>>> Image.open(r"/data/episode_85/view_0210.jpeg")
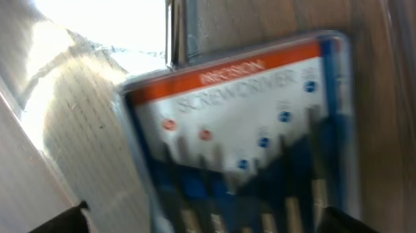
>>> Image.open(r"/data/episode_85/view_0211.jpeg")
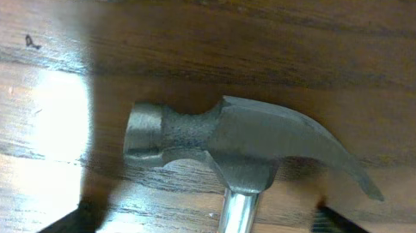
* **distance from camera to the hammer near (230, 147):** 65 mm
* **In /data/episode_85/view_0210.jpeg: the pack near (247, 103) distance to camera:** 100 mm
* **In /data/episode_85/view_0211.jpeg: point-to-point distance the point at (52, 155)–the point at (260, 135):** 62 mm
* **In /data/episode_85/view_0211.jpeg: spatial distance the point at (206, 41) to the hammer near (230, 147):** 27 mm
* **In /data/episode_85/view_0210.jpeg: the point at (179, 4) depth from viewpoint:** 104 mm
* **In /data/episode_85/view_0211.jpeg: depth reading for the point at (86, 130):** 79 mm
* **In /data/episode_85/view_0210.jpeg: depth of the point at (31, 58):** 124 mm
